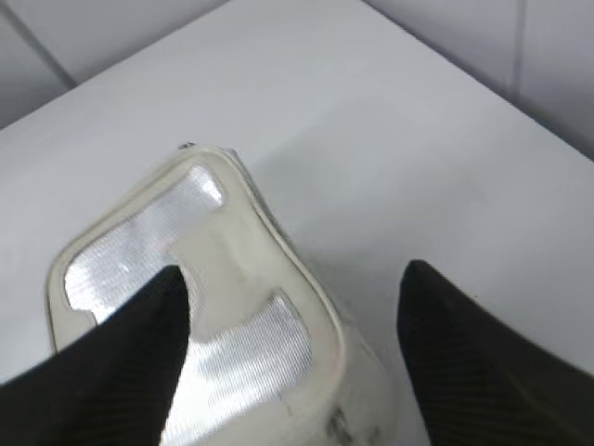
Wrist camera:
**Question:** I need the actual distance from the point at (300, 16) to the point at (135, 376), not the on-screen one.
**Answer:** Around 0.601 m.

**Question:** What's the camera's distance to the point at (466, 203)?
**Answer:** Close to 0.379 m.

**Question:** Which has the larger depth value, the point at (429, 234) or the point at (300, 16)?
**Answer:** The point at (300, 16) is farther.

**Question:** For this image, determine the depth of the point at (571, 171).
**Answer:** It's about 0.369 m away.

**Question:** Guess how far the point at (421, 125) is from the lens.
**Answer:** Maybe 0.439 m.

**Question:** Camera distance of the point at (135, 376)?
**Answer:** Looks like 0.086 m.

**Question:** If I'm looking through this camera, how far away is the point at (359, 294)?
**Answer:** I'd say 0.359 m.

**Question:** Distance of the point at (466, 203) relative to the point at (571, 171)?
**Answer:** Straight line: 0.084 m.

